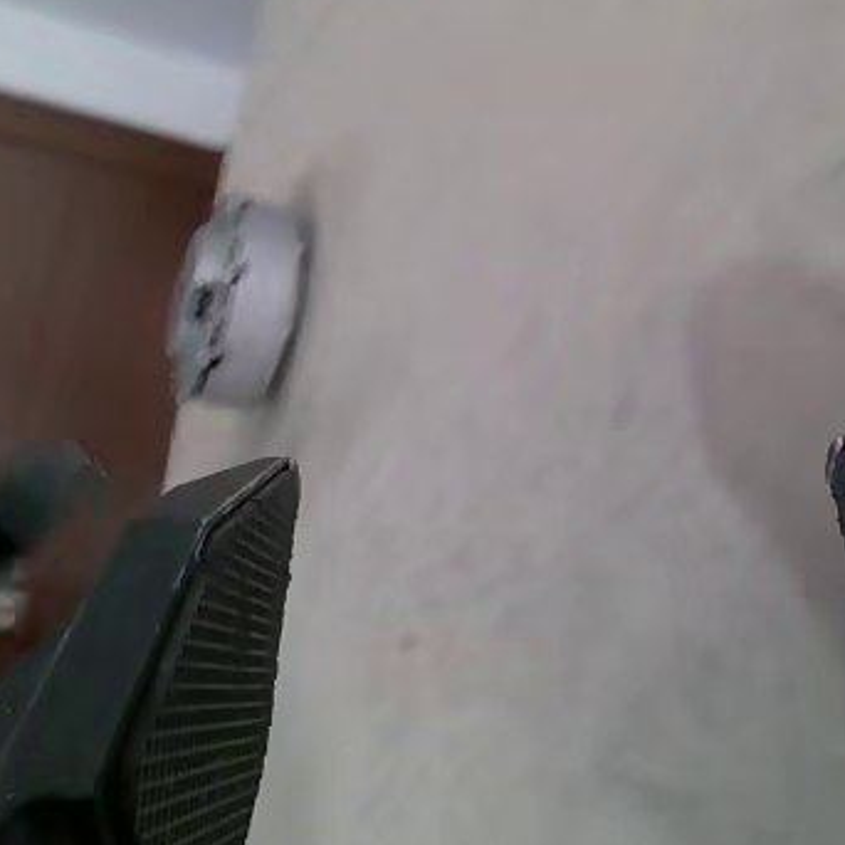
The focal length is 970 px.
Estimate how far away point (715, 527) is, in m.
0.14
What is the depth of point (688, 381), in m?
0.15
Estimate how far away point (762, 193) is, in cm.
14.3
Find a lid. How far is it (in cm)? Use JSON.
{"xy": [240, 302], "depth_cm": 39.1}
